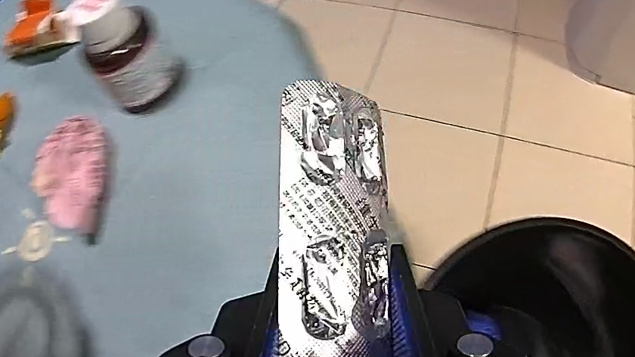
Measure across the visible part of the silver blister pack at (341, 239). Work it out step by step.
Actual size ≈ 2.4 cm
Edge pixels: (279, 241), (387, 238)
Apparent size = √((387 - 279)² + (241 - 238)²) = 108 px
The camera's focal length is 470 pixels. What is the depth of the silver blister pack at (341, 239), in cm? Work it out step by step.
Depth = focal length × actual size / apparent size = 470 × 2.4 / 108 = 10.4 cm
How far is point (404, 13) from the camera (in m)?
1.10
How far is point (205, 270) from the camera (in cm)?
19.4
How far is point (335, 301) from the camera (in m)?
0.09
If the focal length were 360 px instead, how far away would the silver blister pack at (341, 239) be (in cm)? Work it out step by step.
Depth = focal length × actual size / apparent size = 360 × 2.4 / 108 = 8.0 cm
